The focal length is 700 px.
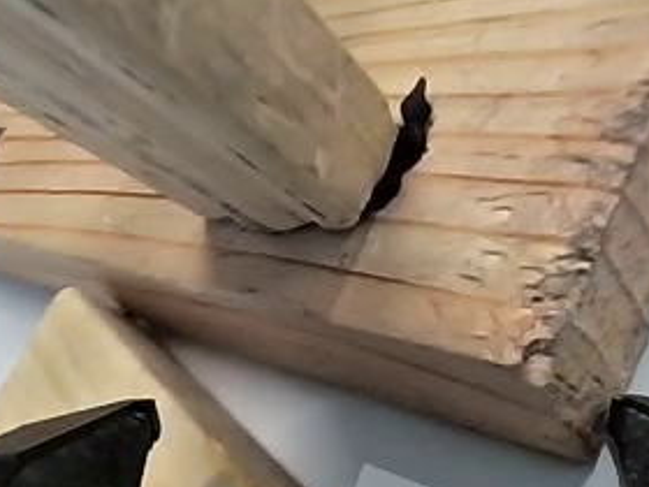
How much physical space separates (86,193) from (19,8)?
0.310ft

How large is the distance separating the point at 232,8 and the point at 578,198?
4.7cm

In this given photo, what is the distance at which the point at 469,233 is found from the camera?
0.09 meters

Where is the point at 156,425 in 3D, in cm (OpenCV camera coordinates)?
(-2.5, 2.7, 10.2)

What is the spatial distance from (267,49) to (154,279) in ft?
0.19

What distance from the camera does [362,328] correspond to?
96 millimetres

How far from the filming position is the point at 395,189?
0.11 m

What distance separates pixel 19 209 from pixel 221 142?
0.11m

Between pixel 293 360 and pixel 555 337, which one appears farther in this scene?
pixel 293 360

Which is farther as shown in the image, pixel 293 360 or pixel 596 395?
pixel 293 360

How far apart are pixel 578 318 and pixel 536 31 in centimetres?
4.9

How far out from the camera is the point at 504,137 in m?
0.10

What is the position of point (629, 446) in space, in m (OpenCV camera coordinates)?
(0.040, 0.026, 0.086)

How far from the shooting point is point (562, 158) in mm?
93

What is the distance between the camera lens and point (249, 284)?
4.53 inches

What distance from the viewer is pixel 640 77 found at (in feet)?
0.31

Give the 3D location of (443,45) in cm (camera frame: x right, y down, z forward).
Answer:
(2.0, -3.2, 12.2)

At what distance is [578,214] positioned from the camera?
0.285ft

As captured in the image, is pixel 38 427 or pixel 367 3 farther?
pixel 367 3

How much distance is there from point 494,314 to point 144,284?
7.7 centimetres

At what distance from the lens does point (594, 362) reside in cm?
8.8
